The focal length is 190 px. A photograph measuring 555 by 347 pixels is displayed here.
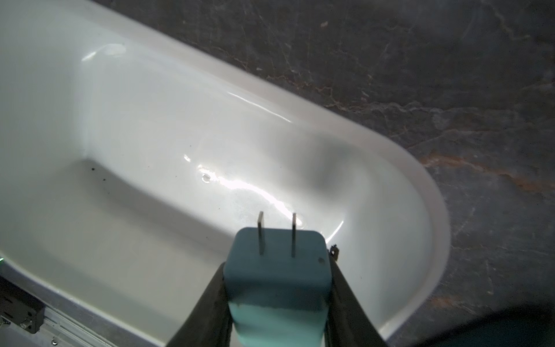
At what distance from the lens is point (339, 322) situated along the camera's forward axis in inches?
2.80

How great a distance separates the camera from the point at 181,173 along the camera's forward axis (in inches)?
6.11

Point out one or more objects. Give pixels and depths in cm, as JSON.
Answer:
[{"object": "light blue plug", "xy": [278, 270], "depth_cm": 7.5}]

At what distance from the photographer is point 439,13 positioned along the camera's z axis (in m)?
0.102

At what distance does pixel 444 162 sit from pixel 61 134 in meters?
0.280

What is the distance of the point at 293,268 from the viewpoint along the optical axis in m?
0.076

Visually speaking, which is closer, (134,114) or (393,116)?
(393,116)

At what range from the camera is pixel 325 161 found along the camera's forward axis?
0.434ft

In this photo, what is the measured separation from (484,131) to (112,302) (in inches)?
10.30

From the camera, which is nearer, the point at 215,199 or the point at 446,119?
the point at 446,119

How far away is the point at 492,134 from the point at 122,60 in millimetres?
241

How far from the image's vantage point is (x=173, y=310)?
0.138 meters

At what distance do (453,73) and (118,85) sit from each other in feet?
0.712

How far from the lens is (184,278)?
0.162 metres

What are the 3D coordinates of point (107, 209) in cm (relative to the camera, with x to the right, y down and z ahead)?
(-15.5, 3.1, 17.4)

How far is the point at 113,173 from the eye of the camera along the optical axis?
166mm

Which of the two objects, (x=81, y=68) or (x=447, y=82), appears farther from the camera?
(x=81, y=68)

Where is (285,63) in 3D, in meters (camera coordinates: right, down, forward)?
(0.005, -0.063, 0.120)
